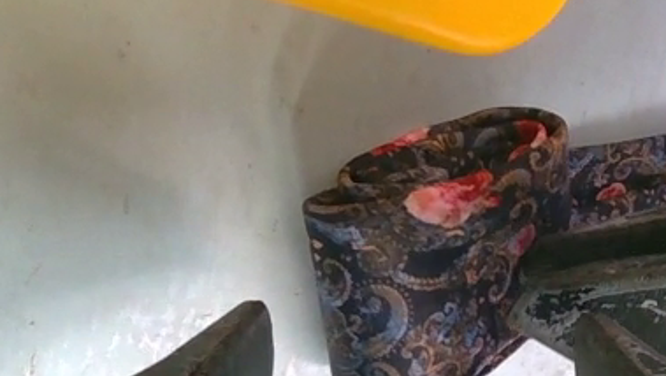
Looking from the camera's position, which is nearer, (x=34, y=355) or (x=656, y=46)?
(x=34, y=355)

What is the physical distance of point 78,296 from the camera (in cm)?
15.4

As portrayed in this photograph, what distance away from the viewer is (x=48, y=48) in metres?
0.142

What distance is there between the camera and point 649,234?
14.9 centimetres

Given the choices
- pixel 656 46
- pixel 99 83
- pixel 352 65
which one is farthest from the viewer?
pixel 656 46

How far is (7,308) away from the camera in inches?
5.86

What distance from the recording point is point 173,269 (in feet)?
0.531

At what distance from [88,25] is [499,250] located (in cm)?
8.8

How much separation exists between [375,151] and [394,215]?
2.2cm

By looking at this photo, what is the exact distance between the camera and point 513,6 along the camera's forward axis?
108 mm

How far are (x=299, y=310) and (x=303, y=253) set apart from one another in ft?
0.046

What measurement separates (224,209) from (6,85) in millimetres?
47

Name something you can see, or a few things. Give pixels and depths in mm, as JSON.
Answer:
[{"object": "small loose roll", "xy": [436, 257], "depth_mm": 147}]

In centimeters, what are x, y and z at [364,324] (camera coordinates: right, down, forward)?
(0.7, 2.8, 15.1)

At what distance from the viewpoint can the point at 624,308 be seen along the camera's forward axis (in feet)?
0.474

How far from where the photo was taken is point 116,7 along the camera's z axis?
14.5 centimetres

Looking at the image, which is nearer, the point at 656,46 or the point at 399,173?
the point at 399,173

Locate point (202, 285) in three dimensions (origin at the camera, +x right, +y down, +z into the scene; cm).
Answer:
(-2.7, 2.1, 16.6)
